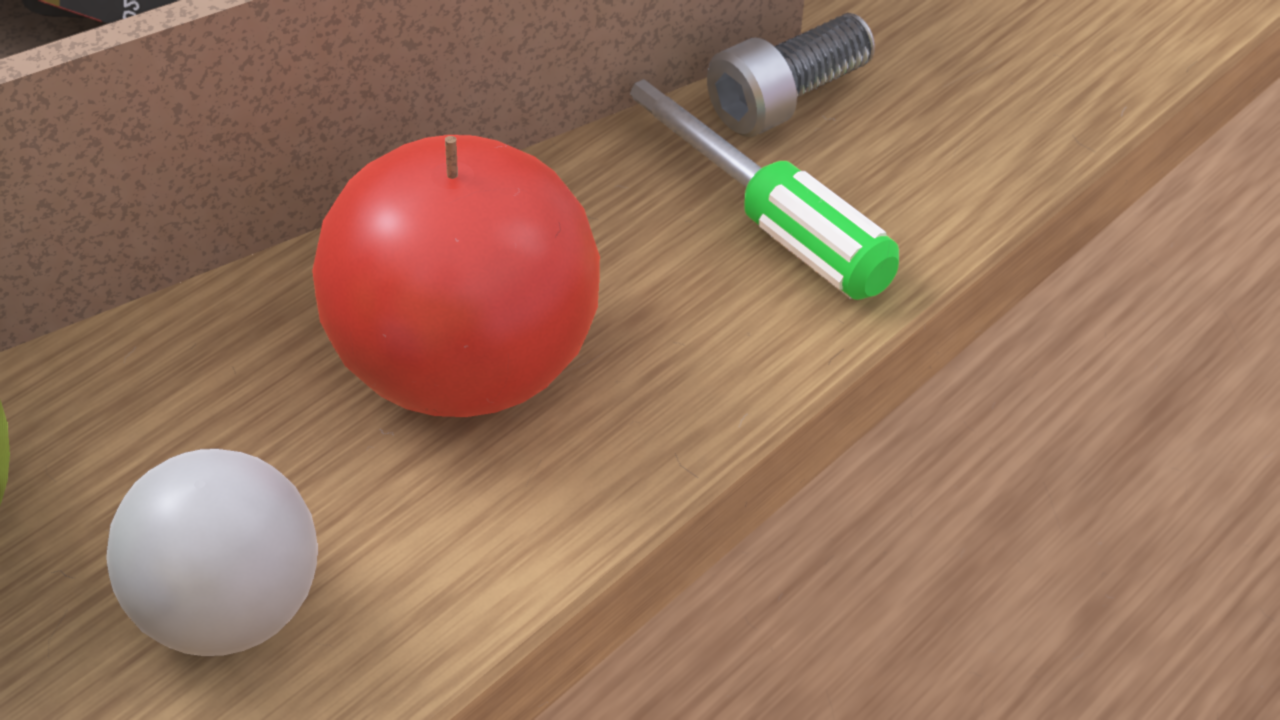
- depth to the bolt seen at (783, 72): 20.8 inches
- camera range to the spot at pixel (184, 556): 15.2 inches
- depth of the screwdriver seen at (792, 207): 19.5 inches
